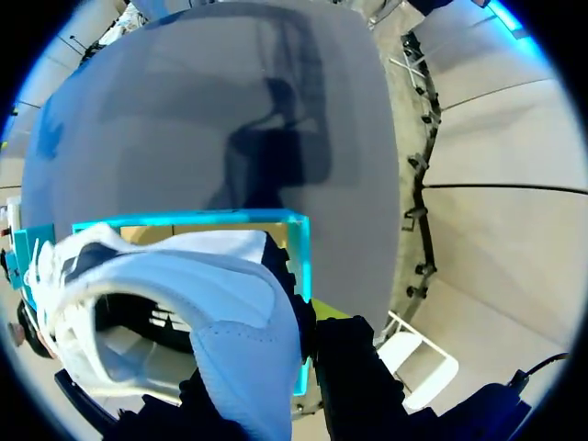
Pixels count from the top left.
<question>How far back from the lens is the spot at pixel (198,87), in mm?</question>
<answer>284 mm</answer>
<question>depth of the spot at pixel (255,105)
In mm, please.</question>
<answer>307 mm</answer>
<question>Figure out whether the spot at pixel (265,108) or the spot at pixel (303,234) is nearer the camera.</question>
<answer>The spot at pixel (303,234)</answer>
